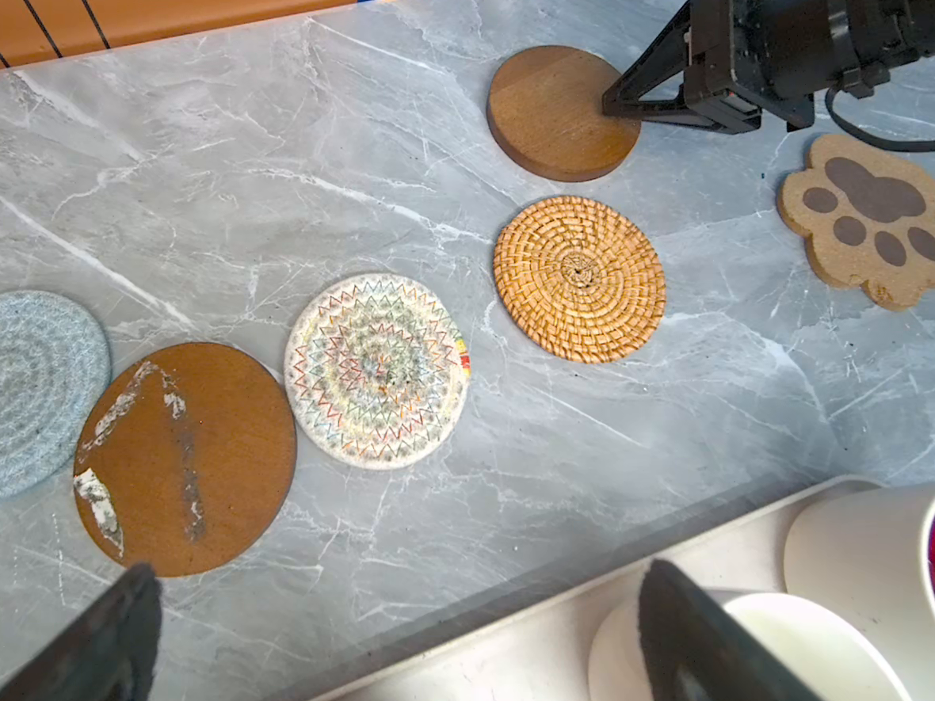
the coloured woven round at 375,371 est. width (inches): 4.1
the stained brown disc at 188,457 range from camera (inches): 10.7
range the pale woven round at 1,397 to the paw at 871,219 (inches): 21.4
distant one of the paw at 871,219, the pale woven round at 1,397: paw
